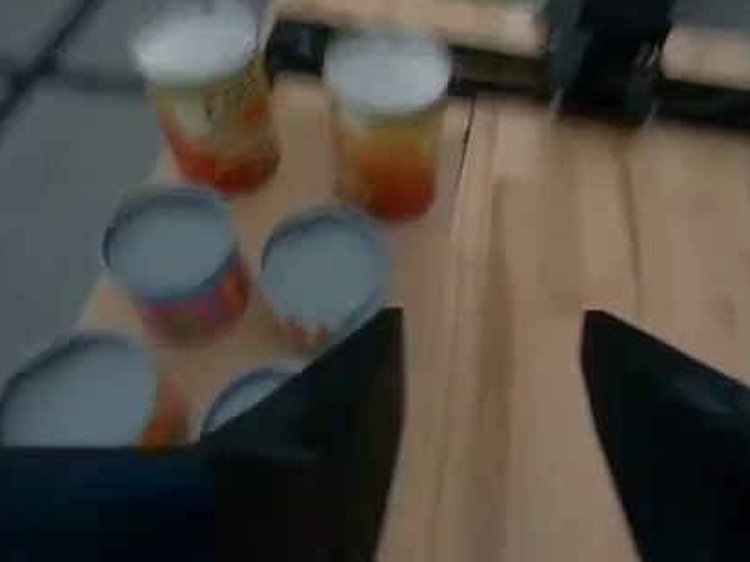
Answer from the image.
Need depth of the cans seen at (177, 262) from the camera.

Its depth is about 28.3 cm.

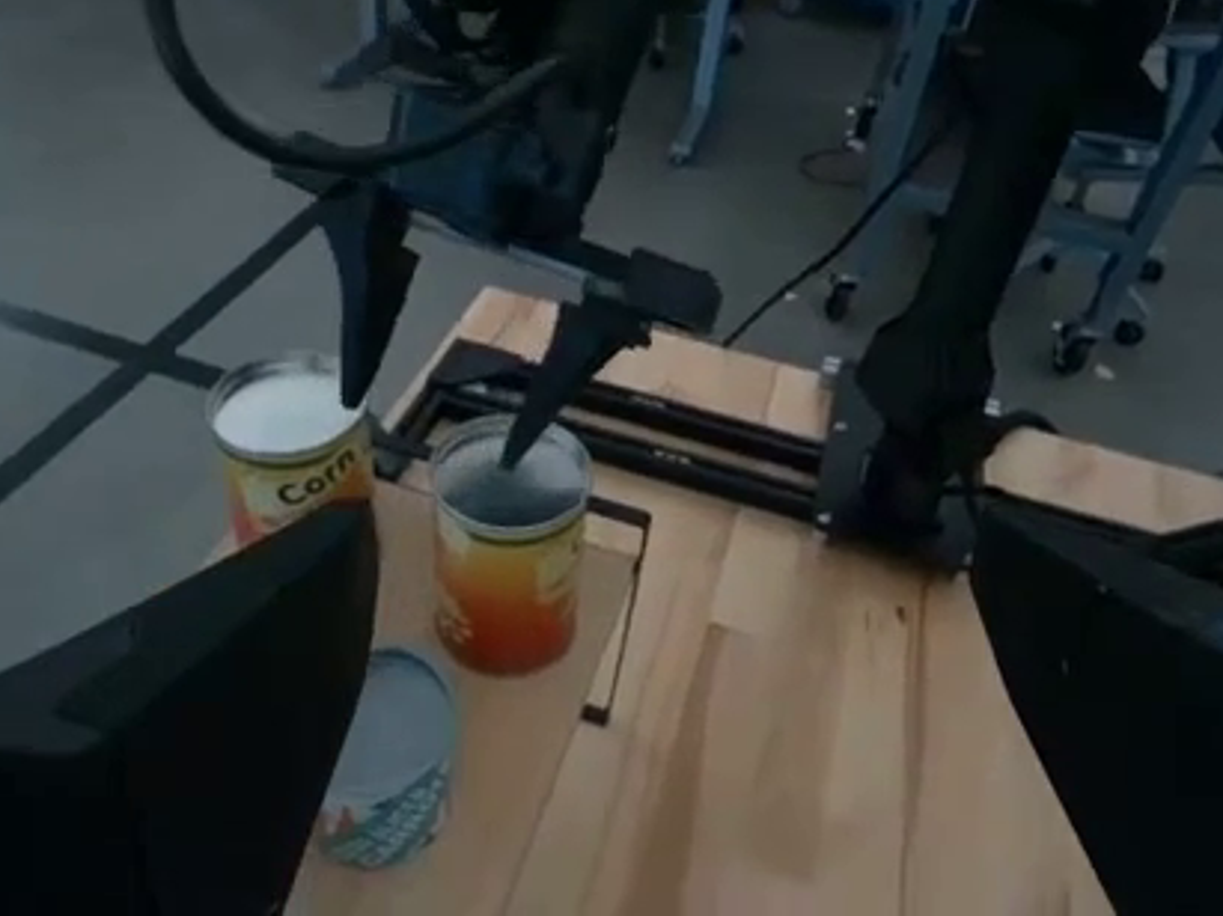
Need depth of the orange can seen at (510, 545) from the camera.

Its depth is about 38.0 cm.

